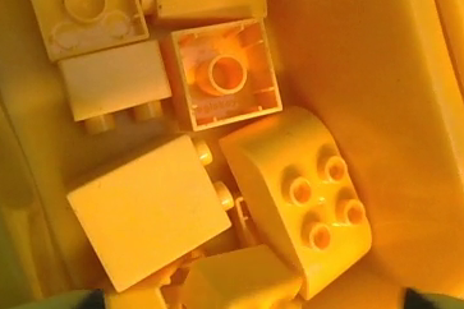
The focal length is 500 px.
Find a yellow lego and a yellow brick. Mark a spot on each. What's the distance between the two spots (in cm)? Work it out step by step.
Yellow lego: at (289, 167), depth ≈ 15.9 cm
Yellow brick: at (147, 208), depth ≈ 14.3 cm
Offset in the image plane ≈ 4.3 cm
Depth offset = 15.9 - 14.3 = 1.6 cm
Straight-line distance = √(offset in the image plane² + depth offset²) = √(4.3² + 1.6²) = 4.6 cm
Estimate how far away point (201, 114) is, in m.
0.162
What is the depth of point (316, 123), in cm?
17.1
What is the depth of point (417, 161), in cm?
14.1
